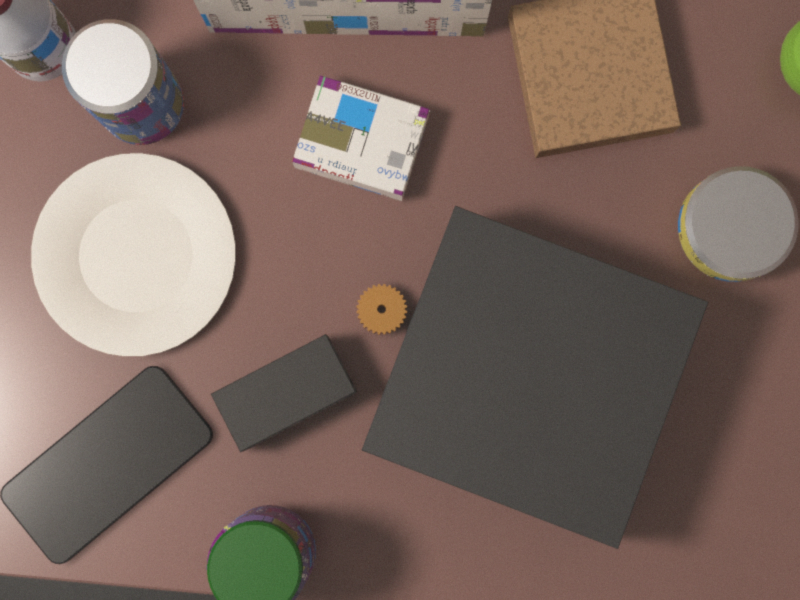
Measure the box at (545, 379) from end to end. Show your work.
Physical size: about 19.1 cm
Opposite edges: (408, 327), (662, 425)
Size in the image = sqrt((662 - 408)^2 + (425 - 327)^2) = 272 px
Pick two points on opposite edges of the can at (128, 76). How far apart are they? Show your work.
Physical size: about 6.3 cm
Opposite edges: (91, 114), (156, 50)
Size in the image = sqrt((156 - 91)^2 + (114 - 50)^2) = 91 px
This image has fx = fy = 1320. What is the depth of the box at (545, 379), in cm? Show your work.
Depth = focal length * physical size / size in the image = 1320 * 19.1 / 272 = 92.7 cm
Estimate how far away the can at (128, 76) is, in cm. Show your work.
Depth = focal length * physical size / size in the image = 1320 * 6.3 / 91 = 91.4 cm
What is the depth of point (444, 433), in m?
0.93
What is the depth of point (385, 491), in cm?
100.9
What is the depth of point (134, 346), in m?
1.00
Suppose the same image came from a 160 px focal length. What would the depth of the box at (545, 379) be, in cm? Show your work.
Depth = focal length * physical size / size in the image = 160 * 19.1 / 272 = 11.2 cm
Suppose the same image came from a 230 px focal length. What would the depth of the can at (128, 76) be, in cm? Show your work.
Depth = focal length * physical size / size in the image = 230 * 6.3 / 91 = 15.9 cm
